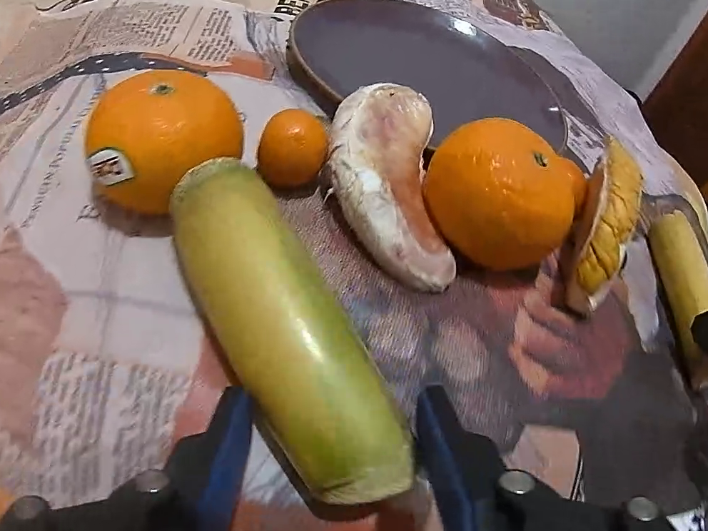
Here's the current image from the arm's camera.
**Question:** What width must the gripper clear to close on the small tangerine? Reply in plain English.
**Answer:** About 28 mm across.

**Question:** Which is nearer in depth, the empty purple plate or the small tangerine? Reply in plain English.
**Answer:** Pretty sure it's the small tangerine.

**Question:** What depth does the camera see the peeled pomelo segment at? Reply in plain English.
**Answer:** Depth: 172 mm.

